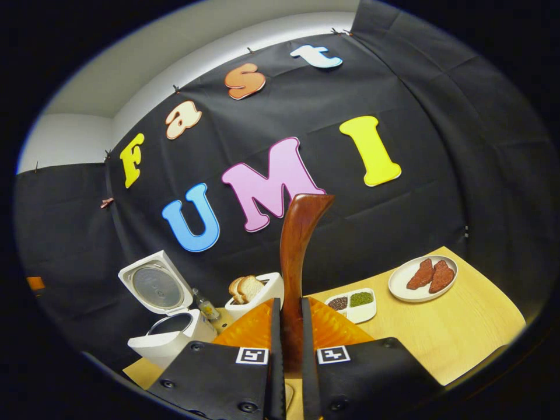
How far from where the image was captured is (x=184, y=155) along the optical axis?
799 mm

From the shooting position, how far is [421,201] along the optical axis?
58.1 cm

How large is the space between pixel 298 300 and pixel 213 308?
750mm

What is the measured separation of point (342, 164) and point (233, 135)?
469 millimetres

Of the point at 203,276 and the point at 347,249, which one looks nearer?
the point at 347,249

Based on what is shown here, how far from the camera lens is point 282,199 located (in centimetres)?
71.1

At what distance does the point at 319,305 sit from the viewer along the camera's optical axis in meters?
0.11

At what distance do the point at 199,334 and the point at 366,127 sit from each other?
0.98m

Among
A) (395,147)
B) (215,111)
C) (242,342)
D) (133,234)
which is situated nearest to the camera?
(242,342)

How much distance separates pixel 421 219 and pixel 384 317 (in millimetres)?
478

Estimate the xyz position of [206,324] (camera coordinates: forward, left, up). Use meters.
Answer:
(0.466, 0.247, -0.421)

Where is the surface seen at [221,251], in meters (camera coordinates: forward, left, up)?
(0.807, 0.270, -0.212)

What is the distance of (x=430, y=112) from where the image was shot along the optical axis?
0.49m

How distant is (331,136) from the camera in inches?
25.10

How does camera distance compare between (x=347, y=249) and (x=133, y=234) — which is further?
(x=133, y=234)

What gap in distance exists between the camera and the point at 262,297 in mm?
458

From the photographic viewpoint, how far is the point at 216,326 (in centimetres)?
59.6

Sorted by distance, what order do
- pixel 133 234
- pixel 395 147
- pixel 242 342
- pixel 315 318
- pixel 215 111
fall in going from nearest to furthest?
pixel 242 342
pixel 315 318
pixel 395 147
pixel 215 111
pixel 133 234

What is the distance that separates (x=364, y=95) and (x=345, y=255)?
0.76m

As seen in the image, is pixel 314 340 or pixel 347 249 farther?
pixel 347 249

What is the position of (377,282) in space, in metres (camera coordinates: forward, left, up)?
(0.500, -0.310, -0.263)

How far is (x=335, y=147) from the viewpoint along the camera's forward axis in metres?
0.64

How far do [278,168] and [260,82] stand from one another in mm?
507
